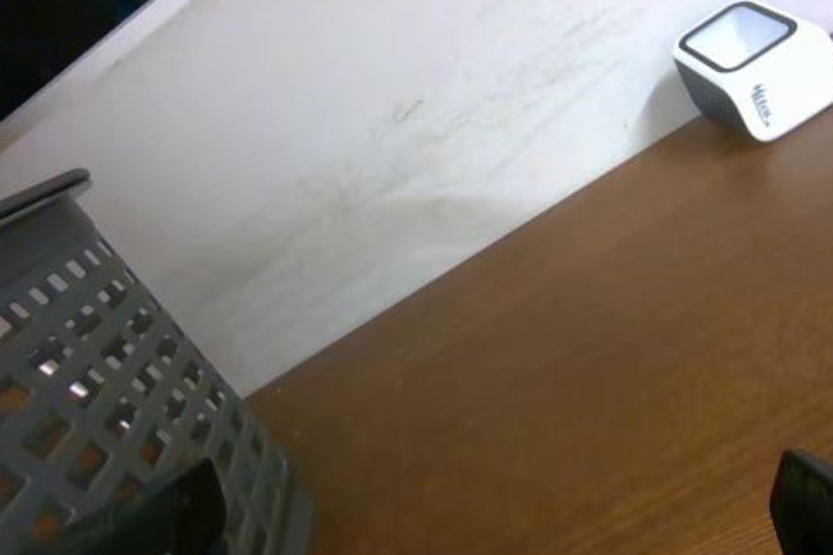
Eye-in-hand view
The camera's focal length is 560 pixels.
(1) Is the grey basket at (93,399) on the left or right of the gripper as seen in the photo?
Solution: left
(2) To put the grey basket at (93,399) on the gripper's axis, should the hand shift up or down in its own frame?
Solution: down
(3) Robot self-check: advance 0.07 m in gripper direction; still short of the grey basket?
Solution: yes
